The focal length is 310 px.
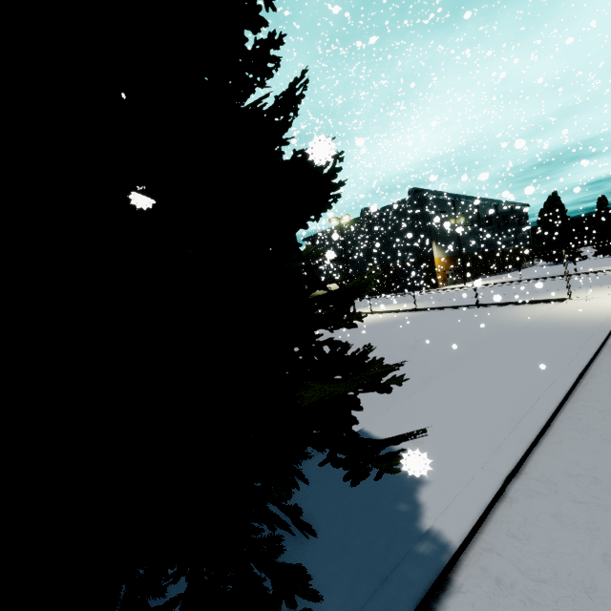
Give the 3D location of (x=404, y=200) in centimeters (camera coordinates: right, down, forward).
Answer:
(1653, -1748, 5109)

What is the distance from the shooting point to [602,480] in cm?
428

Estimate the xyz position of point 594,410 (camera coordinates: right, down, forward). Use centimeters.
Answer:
(579, 210, 613)

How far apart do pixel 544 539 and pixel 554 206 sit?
84.2 metres

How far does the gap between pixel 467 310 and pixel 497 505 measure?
2006 centimetres

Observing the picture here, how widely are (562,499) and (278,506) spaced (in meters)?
3.79

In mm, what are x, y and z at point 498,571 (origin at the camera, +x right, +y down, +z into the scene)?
(2075, 2854, 3279)

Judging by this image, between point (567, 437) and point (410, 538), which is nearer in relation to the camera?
point (410, 538)

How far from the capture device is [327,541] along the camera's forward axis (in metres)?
3.86

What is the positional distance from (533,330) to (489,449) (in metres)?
9.72

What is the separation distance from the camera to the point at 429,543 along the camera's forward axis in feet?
11.6

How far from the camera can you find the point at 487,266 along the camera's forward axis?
202 ft

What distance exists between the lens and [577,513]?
3.83 meters

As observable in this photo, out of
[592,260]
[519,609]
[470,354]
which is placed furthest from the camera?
[592,260]

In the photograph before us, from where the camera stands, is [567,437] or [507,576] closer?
[507,576]

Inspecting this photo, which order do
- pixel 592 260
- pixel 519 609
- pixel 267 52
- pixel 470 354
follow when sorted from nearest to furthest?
pixel 519 609
pixel 267 52
pixel 470 354
pixel 592 260

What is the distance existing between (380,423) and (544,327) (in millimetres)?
10267

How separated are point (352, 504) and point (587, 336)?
11.0m

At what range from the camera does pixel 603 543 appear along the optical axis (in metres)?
3.38

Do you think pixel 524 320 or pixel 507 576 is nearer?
pixel 507 576

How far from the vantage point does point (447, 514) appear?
3.93m

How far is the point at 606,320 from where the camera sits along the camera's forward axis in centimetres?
1206

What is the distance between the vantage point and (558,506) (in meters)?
3.98
